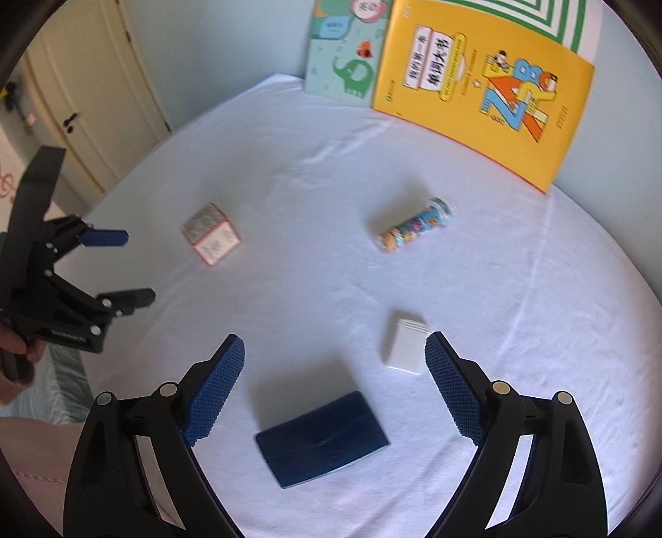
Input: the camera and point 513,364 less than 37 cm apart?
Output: Yes
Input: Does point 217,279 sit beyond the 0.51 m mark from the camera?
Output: No
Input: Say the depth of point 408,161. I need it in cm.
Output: 30.6
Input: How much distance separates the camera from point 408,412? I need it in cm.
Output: 17.1
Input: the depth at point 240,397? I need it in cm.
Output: 18.4
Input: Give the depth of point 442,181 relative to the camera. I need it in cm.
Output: 28.4
